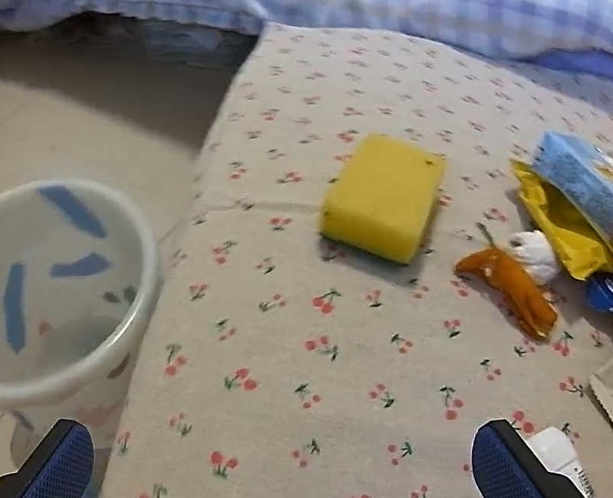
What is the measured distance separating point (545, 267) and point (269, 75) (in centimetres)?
30.9

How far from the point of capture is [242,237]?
302 mm

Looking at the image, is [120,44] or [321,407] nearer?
[321,407]

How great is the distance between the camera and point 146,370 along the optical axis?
0.242 metres

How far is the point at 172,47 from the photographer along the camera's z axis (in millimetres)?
1004

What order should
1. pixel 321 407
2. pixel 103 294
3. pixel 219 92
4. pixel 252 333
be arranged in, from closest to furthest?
pixel 321 407
pixel 252 333
pixel 103 294
pixel 219 92

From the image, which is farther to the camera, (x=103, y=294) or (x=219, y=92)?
(x=219, y=92)

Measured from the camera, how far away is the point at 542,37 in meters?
0.443

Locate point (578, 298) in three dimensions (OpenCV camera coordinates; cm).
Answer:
(18.4, 3.0, 28.2)

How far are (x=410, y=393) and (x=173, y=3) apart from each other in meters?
0.706

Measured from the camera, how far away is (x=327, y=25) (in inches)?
22.87

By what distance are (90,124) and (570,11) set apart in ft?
2.859

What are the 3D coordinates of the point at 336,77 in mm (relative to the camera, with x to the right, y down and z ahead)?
(29, -163, 431)

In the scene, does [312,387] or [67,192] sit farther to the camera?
[67,192]

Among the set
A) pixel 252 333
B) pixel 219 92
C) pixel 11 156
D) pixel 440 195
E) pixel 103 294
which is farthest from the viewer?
pixel 219 92

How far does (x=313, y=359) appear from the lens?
0.796 feet

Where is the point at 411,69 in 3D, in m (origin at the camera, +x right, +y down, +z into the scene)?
(0.108, -0.185, 0.453)

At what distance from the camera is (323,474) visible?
20.2 centimetres

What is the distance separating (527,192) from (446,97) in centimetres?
14.7

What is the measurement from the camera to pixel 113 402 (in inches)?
11.27

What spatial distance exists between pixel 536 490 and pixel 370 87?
0.403 m

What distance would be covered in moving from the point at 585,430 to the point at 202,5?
0.729m

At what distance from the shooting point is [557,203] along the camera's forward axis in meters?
0.309
